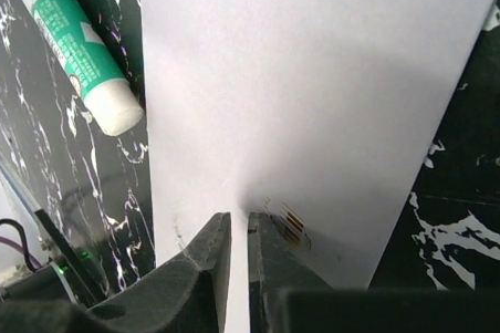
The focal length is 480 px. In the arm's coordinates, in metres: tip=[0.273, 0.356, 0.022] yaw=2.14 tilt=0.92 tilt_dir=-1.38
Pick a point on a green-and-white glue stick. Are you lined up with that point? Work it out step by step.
Green-and-white glue stick: at (101, 84)
Where the gripper would land if lowered vertically: (259, 211)
Offset right in the image ≈ -0.077 m
Offset up in the image ≈ 0.023 m
Image right, in the arm's axes = (cos(yaw), sin(yaw)) = (cos(2.14), sin(2.14)) = (-0.539, 0.842)
Image up, in the arm's axes = (-sin(yaw), cos(yaw)) = (-0.842, -0.539)
Move = offset right × image right + offset up × image up = -0.077 × (-0.539, 0.842) + 0.023 × (-0.842, -0.539) = (0.022, -0.077) m
New position = tip + move = (0.273, 0.356) + (0.022, -0.077) = (0.295, 0.279) m
Length of the move = √(0.022² + (-0.077)²) = 0.080 m
Lined up (within 0.02 m)? 0.080 ≥ 0.02, so no
